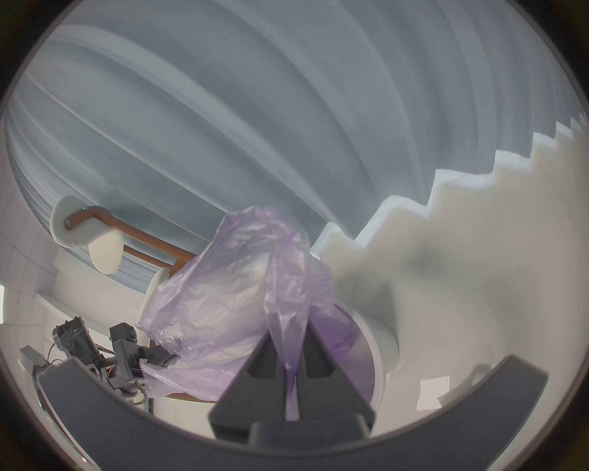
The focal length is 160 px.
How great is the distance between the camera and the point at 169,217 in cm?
40.7

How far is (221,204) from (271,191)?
138 millimetres

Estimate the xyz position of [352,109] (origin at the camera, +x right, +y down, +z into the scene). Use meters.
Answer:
(0.110, -0.237, 0.234)

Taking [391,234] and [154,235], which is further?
[154,235]

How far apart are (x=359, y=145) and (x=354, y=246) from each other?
29.7cm

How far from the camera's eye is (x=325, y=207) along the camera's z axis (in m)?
0.356

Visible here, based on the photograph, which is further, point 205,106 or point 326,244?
point 326,244

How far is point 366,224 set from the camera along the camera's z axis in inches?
17.56

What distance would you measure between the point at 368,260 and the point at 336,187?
0.231 meters

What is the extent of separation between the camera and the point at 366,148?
0.302 meters

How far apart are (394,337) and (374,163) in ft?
1.335

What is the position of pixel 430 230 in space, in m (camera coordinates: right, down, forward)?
(0.355, -0.017, 0.330)

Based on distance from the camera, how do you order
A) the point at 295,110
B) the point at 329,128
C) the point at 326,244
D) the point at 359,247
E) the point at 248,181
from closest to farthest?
1. the point at 295,110
2. the point at 329,128
3. the point at 248,181
4. the point at 359,247
5. the point at 326,244

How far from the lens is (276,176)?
402 mm

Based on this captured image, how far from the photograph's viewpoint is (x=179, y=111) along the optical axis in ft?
0.781

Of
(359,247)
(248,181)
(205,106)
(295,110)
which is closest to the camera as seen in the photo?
(205,106)

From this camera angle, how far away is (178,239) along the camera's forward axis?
56.9 cm

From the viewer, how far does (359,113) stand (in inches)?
9.28

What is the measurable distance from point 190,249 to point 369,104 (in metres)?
0.763

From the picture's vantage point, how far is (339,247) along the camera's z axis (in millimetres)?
524

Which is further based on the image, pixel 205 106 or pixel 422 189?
pixel 422 189

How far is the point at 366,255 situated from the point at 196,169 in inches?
19.70

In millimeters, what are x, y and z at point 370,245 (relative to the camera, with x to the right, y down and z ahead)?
(228, 27, 444)
